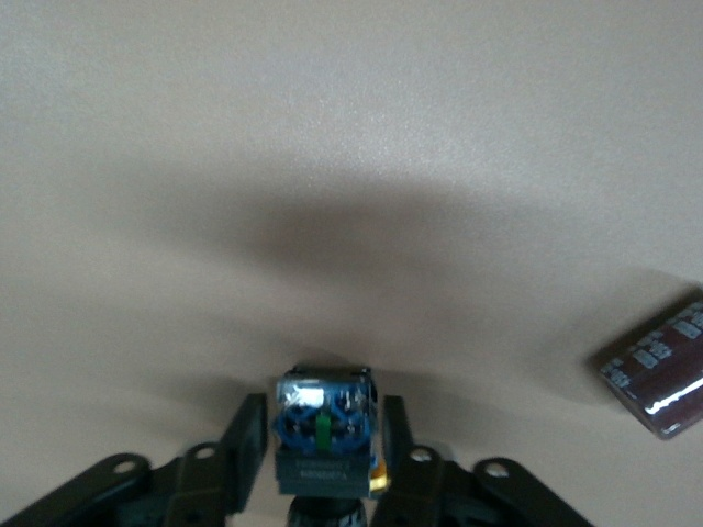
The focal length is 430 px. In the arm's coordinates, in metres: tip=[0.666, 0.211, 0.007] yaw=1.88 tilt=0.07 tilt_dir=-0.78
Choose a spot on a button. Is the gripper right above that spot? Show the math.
Button: pixel (324, 422)
Spot straight below the gripper: (326, 419)
Error right in the picture ≈ 0.002 m
Error up in the picture ≈ 0.009 m
Picture right, in the arm's axes = (cos(yaw), sin(yaw)) = (cos(1.88), sin(1.88)) = (-0.304, 0.953)
Picture up, in the arm's axes = (-sin(yaw), cos(yaw)) = (-0.953, -0.304)
Move = error right × picture right + error up × picture up = 0.002 × (-0.304, 0.953) + 0.009 × (-0.953, -0.304) = (-0.009, -0.001) m
Goal = tip + move = (0.666, 0.211) + (-0.009, -0.001) = (0.657, 0.210) m
Length of the move = √((-0.009)² + (-0.001)²) = 0.009 m
Lined up (within 0.02 m)? 0.009 < 0.02, so yes
